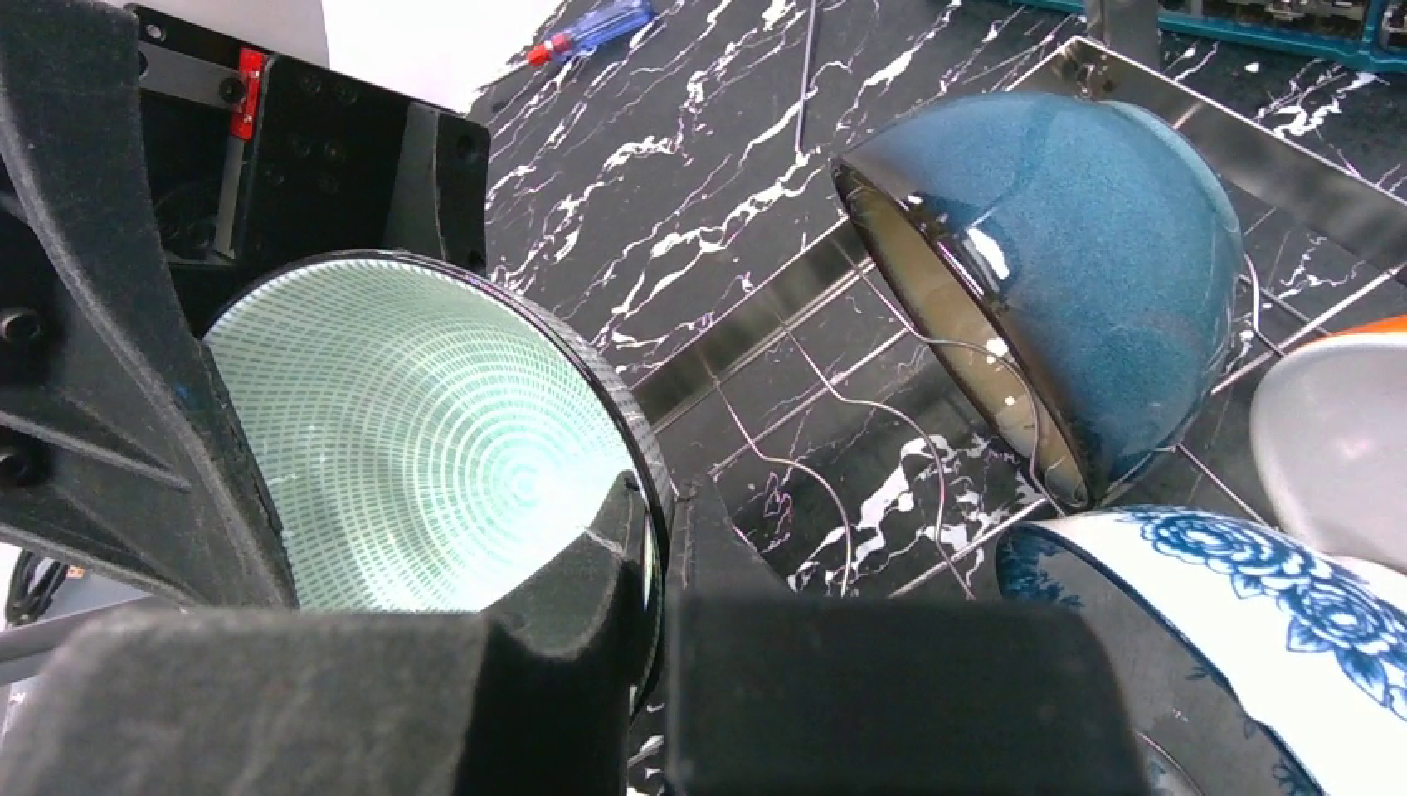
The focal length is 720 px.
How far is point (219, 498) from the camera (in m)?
0.128
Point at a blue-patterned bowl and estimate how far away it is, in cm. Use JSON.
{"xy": [1042, 214], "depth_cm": 15.4}
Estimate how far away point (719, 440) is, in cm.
35.9
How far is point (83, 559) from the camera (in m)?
0.136
